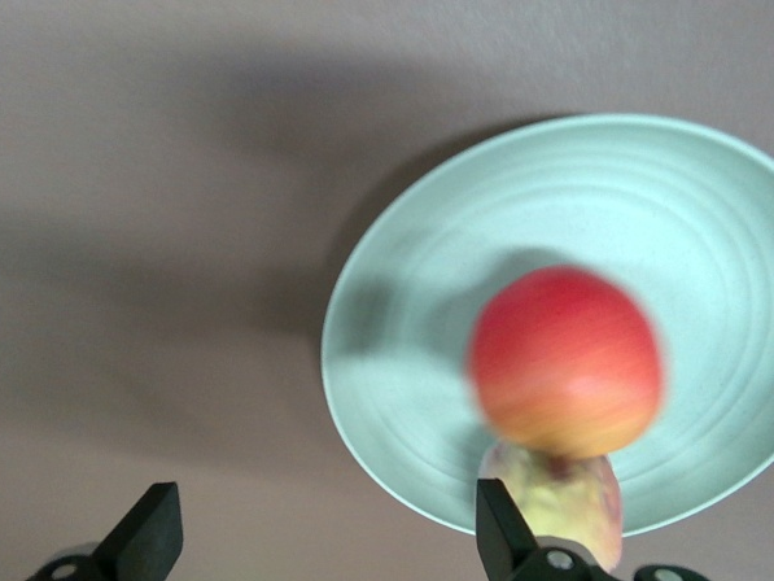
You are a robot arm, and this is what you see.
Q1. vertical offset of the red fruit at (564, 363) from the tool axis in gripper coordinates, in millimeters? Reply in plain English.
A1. In the gripper's frame, the vertical correction needed to align with the red fruit at (564, 363) is 39mm up.

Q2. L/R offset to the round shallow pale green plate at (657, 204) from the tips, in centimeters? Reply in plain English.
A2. To line the gripper up with the round shallow pale green plate at (657, 204), it needs to move 13.4cm right.

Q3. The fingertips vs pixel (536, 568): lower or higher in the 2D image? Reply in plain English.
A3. The fingertips are higher in the 2D image.

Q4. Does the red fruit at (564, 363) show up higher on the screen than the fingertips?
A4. Yes.

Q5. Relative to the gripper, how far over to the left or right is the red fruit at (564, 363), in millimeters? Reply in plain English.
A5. I need to move sideways to line up with the red fruit at (564, 363), and the move is 85mm right.

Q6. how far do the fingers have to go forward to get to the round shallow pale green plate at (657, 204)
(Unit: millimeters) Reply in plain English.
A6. The axial distance from the jaws to the round shallow pale green plate at (657, 204) is 53mm.

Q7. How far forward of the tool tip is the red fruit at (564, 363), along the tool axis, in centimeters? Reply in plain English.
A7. Ignoring sideways offset, the red fruit at (564, 363) is ahead of the fingertips along the approach axis by 2.2cm.

